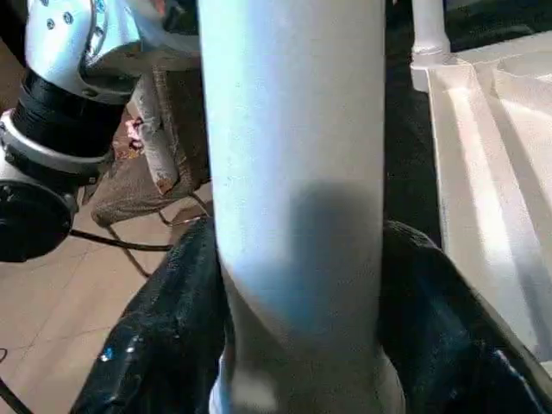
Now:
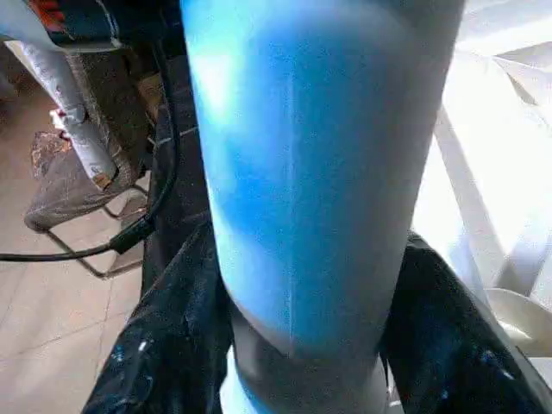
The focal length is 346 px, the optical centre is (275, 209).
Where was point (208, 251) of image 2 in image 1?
on the gripper
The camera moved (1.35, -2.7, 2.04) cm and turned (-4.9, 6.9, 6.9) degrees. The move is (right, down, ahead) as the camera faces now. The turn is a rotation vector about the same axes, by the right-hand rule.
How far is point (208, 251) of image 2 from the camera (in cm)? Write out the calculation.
Same point in image 1: it moves with the camera, so can't triangulate
Depth by eye ~ 8.4 cm
